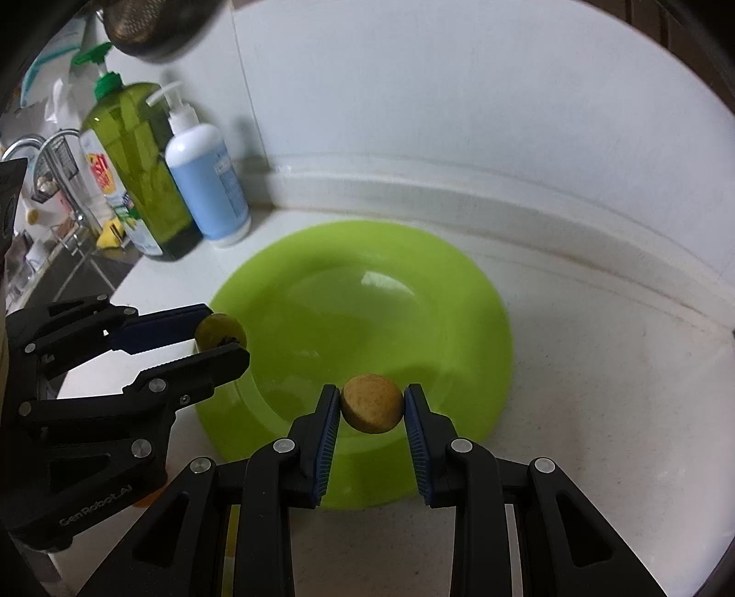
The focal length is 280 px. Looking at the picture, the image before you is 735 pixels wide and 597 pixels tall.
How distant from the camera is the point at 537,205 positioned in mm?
210

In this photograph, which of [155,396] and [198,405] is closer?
[155,396]

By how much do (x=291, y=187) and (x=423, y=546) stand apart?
337 millimetres

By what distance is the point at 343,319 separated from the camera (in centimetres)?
20.3

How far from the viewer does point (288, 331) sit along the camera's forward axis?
20.1cm

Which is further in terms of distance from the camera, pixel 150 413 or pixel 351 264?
pixel 351 264

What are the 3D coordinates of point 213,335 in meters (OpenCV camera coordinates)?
(-0.077, 0.010, 0.124)

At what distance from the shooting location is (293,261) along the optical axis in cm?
22.9

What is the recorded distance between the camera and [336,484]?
13.0cm

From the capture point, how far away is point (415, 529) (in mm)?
124

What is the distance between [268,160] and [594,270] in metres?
0.372

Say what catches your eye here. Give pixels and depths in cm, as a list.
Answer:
- tan-brown fruit [371, 409]: 10.8 cm

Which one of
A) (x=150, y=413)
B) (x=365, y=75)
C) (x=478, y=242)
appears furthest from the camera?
(x=478, y=242)

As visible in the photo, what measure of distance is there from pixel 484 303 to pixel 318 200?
0.673 feet

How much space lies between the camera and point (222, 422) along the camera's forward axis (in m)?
0.150

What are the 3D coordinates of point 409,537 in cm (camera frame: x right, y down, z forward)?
(2.1, 12.3, 12.1)

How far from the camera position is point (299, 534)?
0.124 metres

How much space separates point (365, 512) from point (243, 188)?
350 millimetres
